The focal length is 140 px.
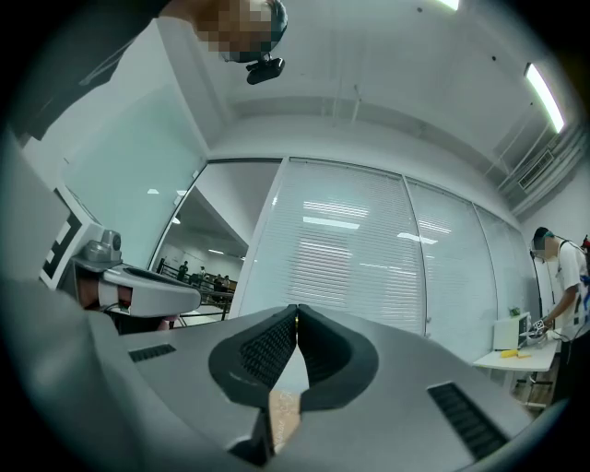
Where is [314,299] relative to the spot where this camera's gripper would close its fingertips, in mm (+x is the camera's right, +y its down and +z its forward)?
(101, 275, 567)

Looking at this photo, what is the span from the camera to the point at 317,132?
136.0cm

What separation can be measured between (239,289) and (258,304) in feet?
0.438

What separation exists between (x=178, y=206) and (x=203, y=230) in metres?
3.212

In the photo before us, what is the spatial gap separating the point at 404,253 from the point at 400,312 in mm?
360

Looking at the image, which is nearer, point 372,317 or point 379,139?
point 372,317

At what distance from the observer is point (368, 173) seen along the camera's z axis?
1.080m

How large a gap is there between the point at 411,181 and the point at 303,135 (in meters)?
1.176

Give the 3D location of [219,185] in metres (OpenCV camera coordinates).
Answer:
(-1.070, -0.692, 1.752)

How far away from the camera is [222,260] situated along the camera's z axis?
383.1 cm

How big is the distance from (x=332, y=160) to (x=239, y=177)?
1447 millimetres

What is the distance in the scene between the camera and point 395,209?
2.965 feet

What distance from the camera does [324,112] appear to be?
60.70 inches

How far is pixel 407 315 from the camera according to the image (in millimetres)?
591

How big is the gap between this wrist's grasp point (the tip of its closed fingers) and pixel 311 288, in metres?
0.641

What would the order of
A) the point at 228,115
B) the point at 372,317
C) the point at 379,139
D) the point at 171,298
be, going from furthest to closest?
the point at 228,115, the point at 379,139, the point at 372,317, the point at 171,298

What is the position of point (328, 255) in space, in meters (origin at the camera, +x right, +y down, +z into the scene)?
(0.183, 0.118, 0.776)

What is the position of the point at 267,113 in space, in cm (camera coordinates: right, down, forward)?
(-42.4, -180.2, 166.5)

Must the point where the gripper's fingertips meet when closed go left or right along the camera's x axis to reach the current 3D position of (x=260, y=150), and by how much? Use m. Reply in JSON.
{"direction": "left", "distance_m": 0.343}

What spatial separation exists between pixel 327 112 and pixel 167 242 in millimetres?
5266

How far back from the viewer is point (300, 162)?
115.3cm

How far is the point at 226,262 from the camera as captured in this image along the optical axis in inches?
149.68

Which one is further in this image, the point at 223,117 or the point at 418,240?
the point at 223,117

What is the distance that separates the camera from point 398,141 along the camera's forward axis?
1.315 m

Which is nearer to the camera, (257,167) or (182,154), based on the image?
(182,154)

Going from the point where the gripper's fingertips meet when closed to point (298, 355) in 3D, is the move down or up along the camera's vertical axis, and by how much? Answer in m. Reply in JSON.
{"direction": "down", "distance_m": 0.522}

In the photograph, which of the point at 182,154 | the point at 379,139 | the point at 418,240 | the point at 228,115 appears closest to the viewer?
the point at 418,240
